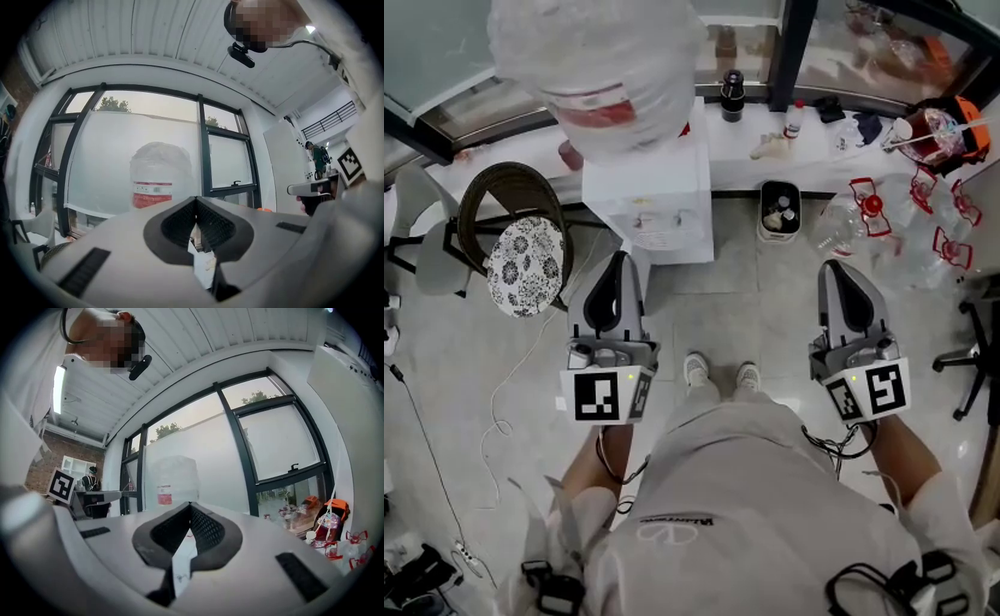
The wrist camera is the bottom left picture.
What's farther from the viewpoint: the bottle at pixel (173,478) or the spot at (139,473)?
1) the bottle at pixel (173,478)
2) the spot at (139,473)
2)

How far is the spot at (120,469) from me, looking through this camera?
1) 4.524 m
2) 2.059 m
2)

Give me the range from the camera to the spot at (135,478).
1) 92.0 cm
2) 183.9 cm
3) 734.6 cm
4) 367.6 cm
2)

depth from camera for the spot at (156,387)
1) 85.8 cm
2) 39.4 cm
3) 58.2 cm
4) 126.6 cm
4)

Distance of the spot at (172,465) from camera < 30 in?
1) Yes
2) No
1)

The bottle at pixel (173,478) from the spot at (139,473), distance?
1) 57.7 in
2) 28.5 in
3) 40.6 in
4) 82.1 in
1)

